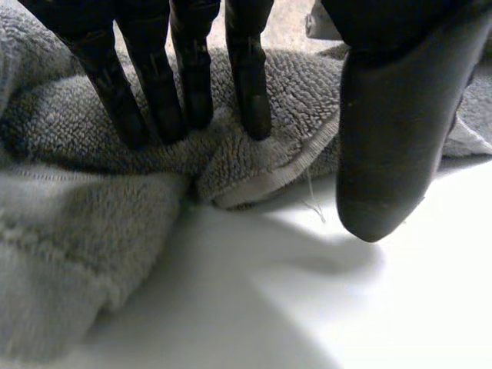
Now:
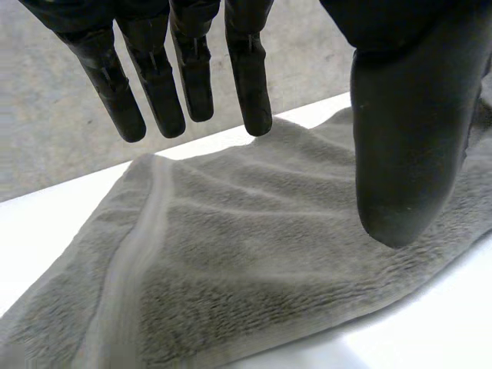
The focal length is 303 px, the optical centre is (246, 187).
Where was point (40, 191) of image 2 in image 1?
out of view
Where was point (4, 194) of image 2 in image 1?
out of view
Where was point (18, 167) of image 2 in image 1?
out of view
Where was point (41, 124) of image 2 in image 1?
out of view
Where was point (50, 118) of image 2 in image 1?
out of view
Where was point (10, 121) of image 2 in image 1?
out of view
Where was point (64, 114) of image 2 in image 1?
out of view
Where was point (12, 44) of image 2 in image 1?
out of view
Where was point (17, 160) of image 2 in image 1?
out of view
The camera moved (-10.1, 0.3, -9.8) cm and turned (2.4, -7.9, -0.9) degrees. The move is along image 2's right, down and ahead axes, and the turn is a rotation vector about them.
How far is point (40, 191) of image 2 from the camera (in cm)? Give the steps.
Same point in image 1: out of view, so can't triangulate
Estimated depth ~ 58.4 cm
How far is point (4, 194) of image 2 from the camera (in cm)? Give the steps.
Same point in image 1: out of view, so can't triangulate
Estimated depth ~ 56.9 cm
